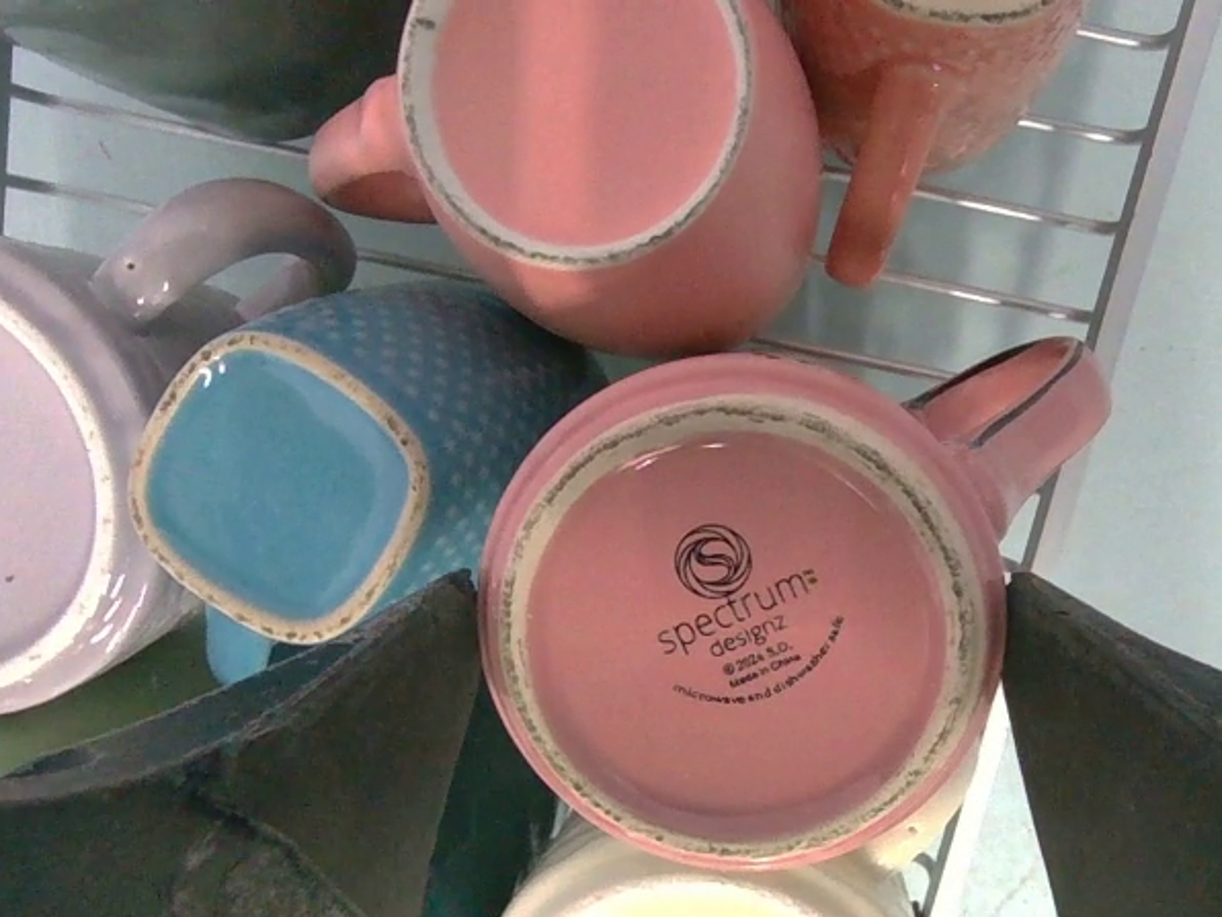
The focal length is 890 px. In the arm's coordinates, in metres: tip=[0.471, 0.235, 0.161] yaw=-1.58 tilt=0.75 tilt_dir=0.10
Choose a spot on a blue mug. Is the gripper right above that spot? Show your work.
Blue mug: at (349, 425)
Going straight down, the gripper lands at: (736, 593)
Gap right in the picture ~ -0.066 m
Gap up in the picture ~ 0.028 m
Picture right, in the arm's axes = (cos(yaw), sin(yaw)) = (cos(-1.58), sin(-1.58)) = (-0.009, -1.000)
Picture up, in the arm's axes = (-sin(yaw), cos(yaw)) = (1.000, -0.009)
Move = gap right * picture right + gap up * picture up = -0.066 * (-0.009, -1.000) + 0.028 * (1.000, -0.009) = (0.029, 0.066) m
New position = tip + move = (0.471, 0.235) + (0.029, 0.066) = (0.500, 0.301) m
Distance to move = sqrt(0.029**2 + 0.066**2) = 0.072 m
Lined up (within 0.02 m)? 0.072 >= 0.02, so no
